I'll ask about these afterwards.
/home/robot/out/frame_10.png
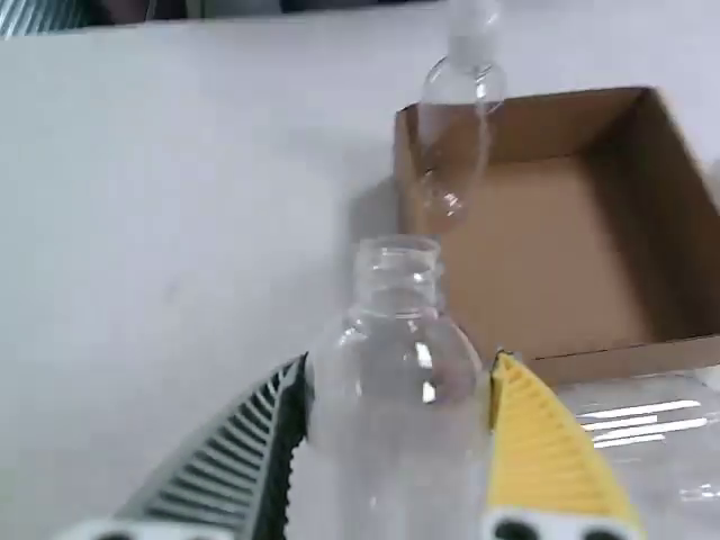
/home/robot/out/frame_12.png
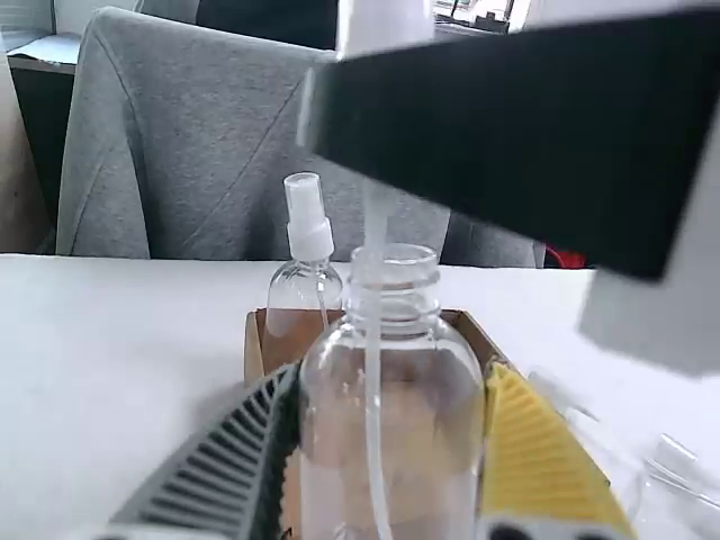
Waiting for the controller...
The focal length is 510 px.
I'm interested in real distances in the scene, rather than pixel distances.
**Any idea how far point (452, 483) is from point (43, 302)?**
369 millimeters

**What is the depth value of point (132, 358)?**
339 millimeters

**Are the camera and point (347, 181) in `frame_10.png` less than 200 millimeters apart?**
no

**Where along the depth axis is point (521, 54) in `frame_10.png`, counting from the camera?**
387 millimeters

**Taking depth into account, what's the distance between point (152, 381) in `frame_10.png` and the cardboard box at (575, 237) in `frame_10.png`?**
254 millimeters

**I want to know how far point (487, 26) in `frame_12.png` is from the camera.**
2301 millimeters

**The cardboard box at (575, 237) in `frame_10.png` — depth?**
305 millimeters

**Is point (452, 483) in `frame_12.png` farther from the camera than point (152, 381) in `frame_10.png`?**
no

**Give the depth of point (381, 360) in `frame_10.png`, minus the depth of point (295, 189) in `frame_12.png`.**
-146 millimeters

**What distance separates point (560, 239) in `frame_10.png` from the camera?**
305 millimeters

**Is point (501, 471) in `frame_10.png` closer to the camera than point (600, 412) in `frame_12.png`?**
yes

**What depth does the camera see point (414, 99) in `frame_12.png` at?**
68 millimeters

